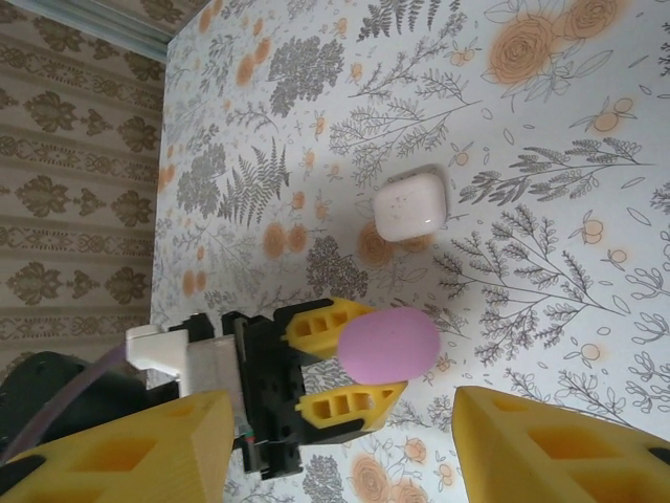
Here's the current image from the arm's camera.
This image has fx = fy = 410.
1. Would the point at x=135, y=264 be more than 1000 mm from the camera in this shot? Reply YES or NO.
NO.
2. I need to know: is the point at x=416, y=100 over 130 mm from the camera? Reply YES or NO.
YES.
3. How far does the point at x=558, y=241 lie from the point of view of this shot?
Approximately 242 mm.
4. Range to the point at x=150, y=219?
Approximately 776 mm.
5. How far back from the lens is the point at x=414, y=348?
Approximately 227 mm.
